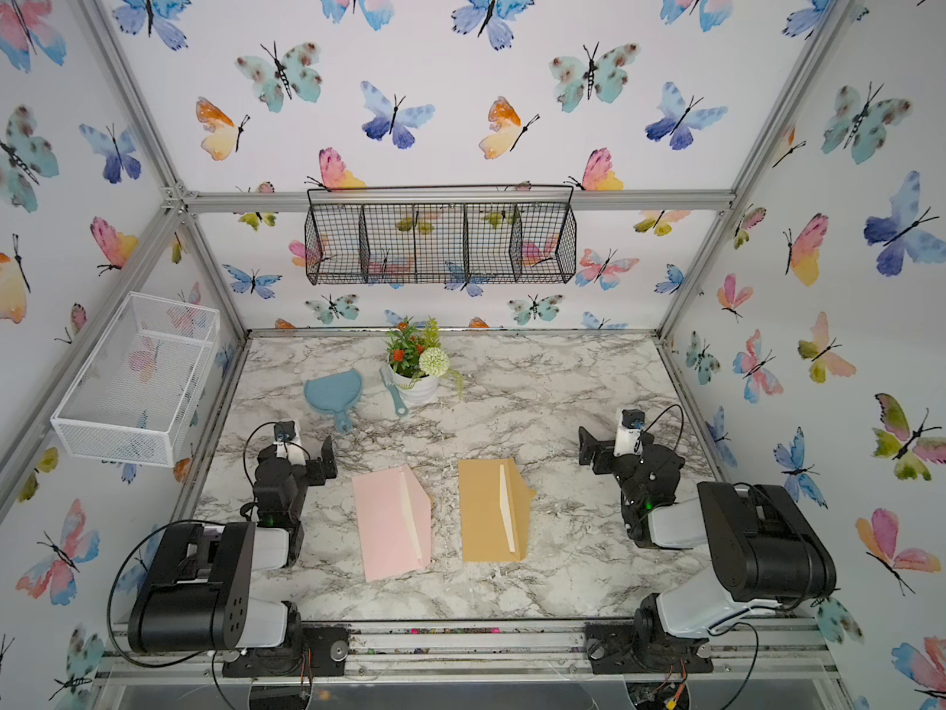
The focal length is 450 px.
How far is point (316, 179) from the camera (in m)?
0.946
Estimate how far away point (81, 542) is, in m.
0.723
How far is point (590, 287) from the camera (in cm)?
116.6
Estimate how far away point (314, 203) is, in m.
0.937
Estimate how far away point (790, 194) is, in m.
0.932
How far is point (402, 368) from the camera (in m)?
0.978
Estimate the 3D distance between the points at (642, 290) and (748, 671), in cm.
83.5
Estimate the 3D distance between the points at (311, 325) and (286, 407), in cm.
28.8
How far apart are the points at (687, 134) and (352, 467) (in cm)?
96.2
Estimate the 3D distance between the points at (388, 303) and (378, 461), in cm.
44.2
